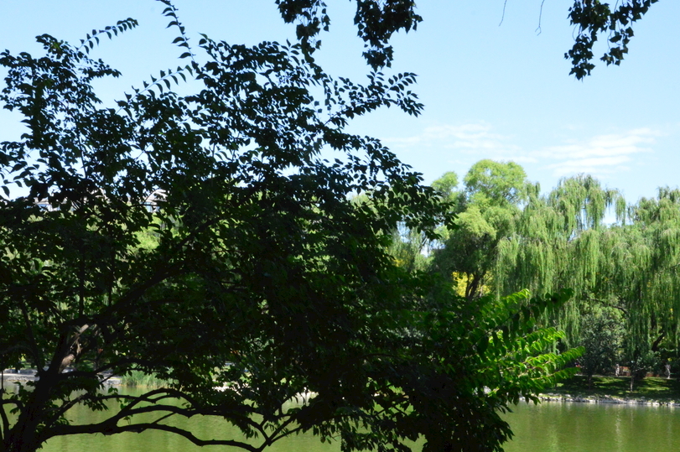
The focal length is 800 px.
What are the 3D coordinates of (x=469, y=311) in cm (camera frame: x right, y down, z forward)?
(109, 73, 675)

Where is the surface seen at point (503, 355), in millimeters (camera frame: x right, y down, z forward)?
(1377, 1088, 6708)

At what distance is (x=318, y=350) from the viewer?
6.19 meters

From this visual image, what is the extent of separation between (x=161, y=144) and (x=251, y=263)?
1.22 m

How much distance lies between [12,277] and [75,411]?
61.6ft

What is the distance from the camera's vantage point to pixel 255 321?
6.26 metres

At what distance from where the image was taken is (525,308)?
6.12 m

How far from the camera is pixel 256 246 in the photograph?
237 inches

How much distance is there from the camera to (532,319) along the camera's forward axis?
639 cm

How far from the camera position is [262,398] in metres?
7.16

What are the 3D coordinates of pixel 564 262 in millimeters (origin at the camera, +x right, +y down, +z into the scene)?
(8420, 1356, 29988)

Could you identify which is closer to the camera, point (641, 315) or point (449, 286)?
point (449, 286)

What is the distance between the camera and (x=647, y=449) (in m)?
19.8

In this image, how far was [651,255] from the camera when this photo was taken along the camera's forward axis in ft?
97.6

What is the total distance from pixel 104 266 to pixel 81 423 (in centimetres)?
1696

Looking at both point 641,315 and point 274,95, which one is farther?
point 641,315

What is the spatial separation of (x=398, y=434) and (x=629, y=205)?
2776 cm

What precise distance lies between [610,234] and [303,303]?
26.5 meters

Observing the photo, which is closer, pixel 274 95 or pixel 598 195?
pixel 274 95

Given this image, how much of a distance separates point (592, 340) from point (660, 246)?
7.97m

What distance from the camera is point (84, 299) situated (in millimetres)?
8841
